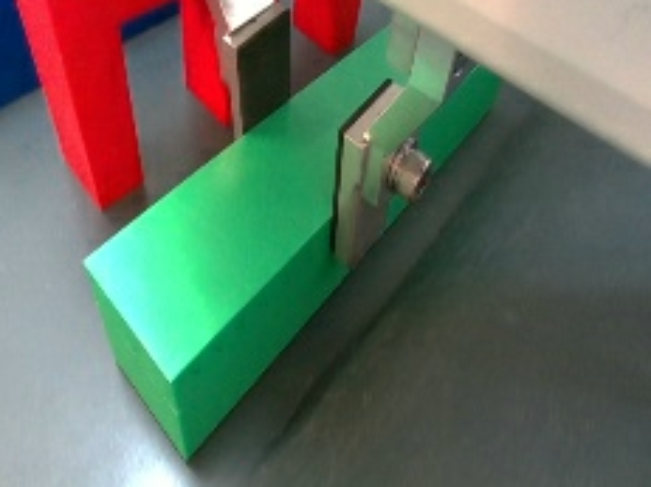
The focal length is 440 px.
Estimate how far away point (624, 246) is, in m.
0.111
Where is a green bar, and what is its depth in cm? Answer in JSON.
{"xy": [207, 288], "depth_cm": 11.5}
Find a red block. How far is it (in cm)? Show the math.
Pixel: (325, 9)
Edge pixels: (297, 2), (359, 7)
Apparent span = sqrt((359 - 297)**2 + (7 - 2)**2) = 62 px
Actual span ~ 3.3 cm
Depth = focal length * actual span / apparent span = 440 * 3.3 / 62 = 23.4 cm
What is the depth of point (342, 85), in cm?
16.2
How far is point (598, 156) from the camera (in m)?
0.150
